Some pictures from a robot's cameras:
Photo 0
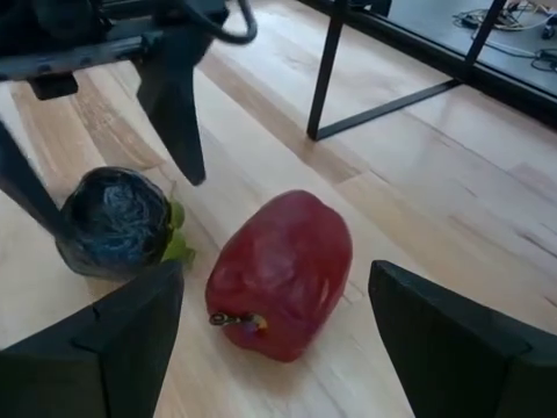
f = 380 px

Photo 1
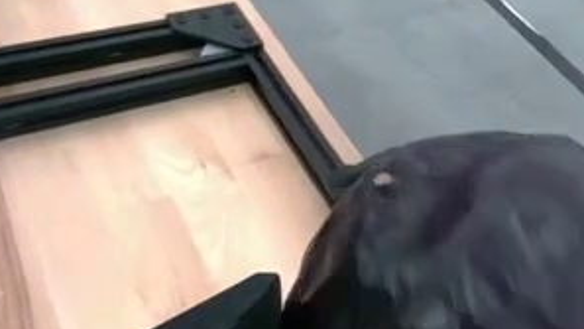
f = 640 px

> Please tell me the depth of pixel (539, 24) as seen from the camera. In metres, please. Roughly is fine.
2.14
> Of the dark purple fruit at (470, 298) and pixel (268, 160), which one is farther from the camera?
pixel (268, 160)
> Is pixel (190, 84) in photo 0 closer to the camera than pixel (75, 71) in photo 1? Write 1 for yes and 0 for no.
1
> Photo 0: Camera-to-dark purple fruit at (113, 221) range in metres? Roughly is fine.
0.17
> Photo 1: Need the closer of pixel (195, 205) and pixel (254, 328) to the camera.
pixel (254, 328)
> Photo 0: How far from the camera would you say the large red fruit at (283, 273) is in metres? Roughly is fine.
0.16
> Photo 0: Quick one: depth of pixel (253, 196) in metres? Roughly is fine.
0.27
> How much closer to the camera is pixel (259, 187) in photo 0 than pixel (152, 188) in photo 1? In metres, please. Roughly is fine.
0.19
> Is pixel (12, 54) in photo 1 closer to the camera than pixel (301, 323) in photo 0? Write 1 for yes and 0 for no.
0
